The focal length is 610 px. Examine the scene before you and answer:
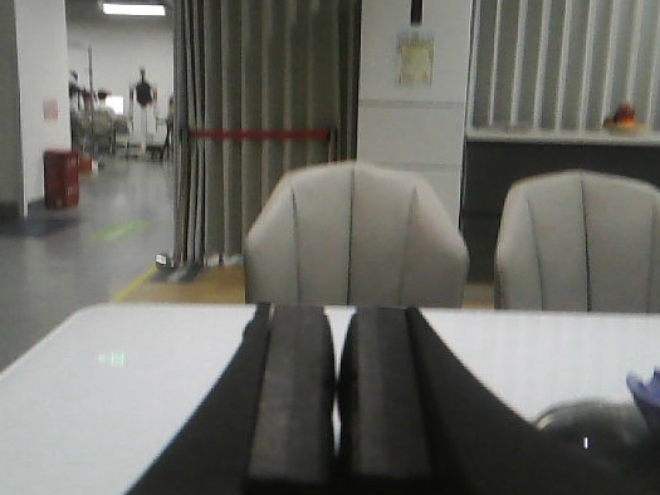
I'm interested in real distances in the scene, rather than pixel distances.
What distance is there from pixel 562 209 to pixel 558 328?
569 millimetres

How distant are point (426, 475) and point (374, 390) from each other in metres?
0.02

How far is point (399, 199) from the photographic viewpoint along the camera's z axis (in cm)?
135.9

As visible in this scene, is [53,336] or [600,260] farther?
[600,260]

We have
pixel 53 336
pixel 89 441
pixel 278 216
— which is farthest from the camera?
pixel 278 216

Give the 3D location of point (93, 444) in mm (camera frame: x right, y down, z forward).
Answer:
(-199, 165, 543)

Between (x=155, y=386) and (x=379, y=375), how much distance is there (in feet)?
1.94

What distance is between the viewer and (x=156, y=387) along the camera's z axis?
643mm

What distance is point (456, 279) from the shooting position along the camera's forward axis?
1.27 meters

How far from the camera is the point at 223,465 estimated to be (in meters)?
0.07

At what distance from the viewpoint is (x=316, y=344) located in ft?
0.34

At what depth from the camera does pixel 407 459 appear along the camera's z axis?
0.08 metres

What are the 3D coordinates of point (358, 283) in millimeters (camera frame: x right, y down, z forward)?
(64, 79, 1376)

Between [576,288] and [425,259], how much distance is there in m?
0.34

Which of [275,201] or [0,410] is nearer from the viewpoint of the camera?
[0,410]

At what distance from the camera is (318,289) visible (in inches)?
53.44

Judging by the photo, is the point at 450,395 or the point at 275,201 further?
the point at 275,201

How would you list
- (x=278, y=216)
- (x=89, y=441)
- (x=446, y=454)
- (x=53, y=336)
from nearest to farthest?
(x=446, y=454)
(x=89, y=441)
(x=53, y=336)
(x=278, y=216)

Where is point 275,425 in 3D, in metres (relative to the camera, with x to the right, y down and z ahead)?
(-0.007, 0.024, 0.085)

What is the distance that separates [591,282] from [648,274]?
0.11m

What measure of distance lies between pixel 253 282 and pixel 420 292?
352 mm

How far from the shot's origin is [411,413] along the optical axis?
9.1cm

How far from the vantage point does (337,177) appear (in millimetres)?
1381
